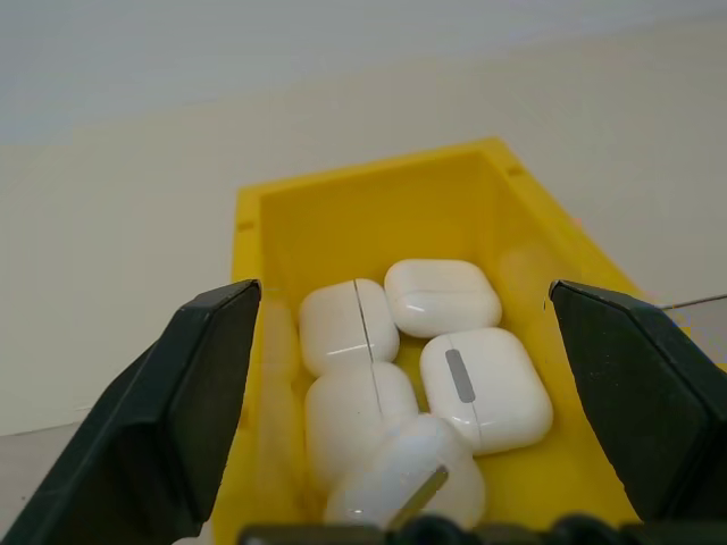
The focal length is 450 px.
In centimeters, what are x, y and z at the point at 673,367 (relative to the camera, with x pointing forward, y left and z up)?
(6.5, -4.5, -1.4)

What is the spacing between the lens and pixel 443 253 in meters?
0.207

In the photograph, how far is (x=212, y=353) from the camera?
7.2 cm

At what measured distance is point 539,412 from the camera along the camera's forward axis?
0.483 ft

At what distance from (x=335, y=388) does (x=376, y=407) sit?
18 mm

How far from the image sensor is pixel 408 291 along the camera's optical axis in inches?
7.57

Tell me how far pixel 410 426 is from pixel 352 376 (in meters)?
0.036

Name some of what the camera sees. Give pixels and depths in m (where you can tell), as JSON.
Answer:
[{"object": "white case", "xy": [408, 484], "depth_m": 0.131}, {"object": "bin", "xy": [376, 199]}]

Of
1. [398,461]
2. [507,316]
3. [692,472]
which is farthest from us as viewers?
[507,316]

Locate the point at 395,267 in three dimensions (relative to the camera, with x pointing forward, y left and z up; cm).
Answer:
(20.0, -1.4, 0.3)

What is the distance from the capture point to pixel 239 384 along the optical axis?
0.088 m

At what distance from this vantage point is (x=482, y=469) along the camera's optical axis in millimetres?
156

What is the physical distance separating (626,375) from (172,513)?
0.076m

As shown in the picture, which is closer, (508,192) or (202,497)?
(202,497)

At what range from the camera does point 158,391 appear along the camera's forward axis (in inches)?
2.38

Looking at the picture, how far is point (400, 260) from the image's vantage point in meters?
0.206

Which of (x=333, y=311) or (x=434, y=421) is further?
(x=333, y=311)

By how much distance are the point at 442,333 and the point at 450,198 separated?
0.058 metres
